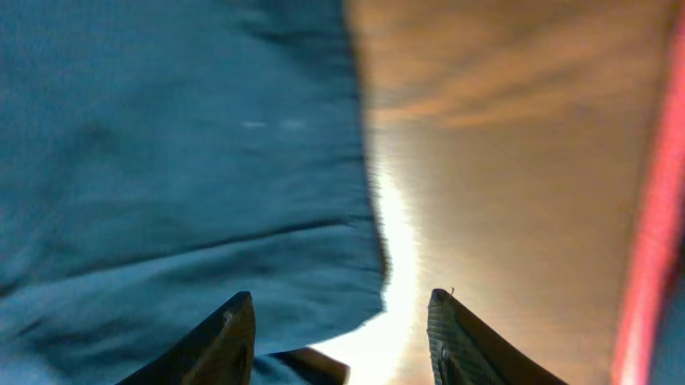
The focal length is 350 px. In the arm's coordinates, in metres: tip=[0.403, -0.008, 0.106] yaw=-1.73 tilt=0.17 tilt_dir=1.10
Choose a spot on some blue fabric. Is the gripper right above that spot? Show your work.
Blue fabric: pixel (183, 160)
Spot straight below the gripper: (374, 176)
Gap right in the picture ≈ -0.123 m
Gap up in the picture ≈ 0.003 m
Picture right, in the arm's axes = (cos(yaw), sin(yaw)) = (cos(-1.73), sin(-1.73)) = (-0.159, -0.987)
Picture up, in the arm's axes = (-sin(yaw), cos(yaw)) = (0.987, -0.159)
Move = gap right * picture right + gap up * picture up = -0.123 * (-0.159, -0.987) + 0.003 * (0.987, -0.159) = (0.023, 0.121) m
New position = tip + move = (0.403, -0.008) + (0.023, 0.121) = (0.426, 0.113) m
Length of the move = sqrt(0.023^2 + 0.121^2) = 0.123 m
Lined up (within 0.02 m)? 0.123 >= 0.02, so no
